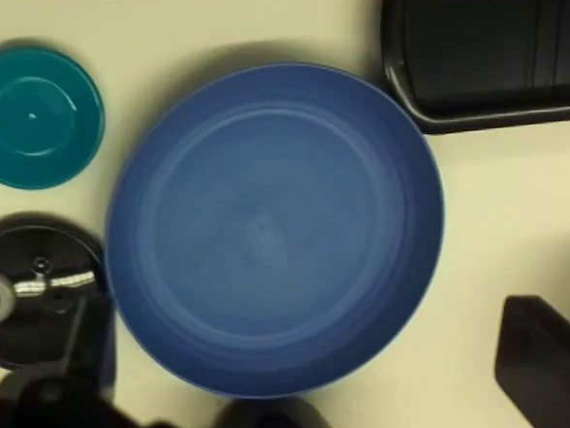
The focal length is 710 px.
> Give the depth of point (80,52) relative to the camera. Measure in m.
0.48 metres.
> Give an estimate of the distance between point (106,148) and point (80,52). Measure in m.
0.07 metres.
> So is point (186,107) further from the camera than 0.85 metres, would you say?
No.
